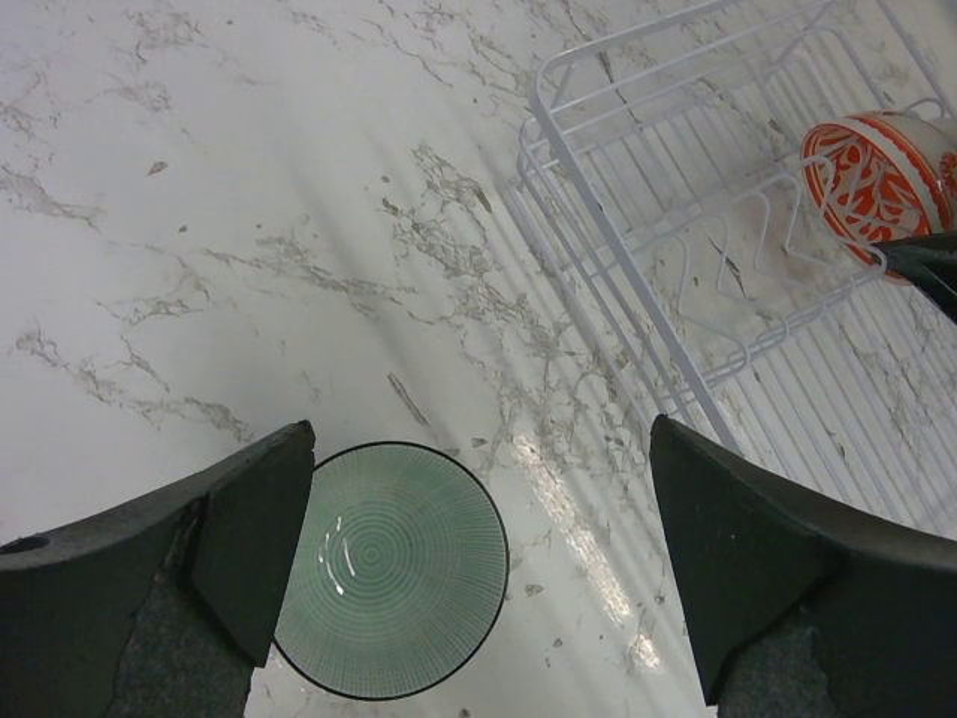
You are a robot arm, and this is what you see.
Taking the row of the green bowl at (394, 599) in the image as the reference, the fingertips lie above it.
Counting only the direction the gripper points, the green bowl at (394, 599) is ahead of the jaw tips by 1.5 centimeters.
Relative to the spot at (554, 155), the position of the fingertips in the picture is lower.
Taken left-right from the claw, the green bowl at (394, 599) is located 4.5 centimeters to the left.
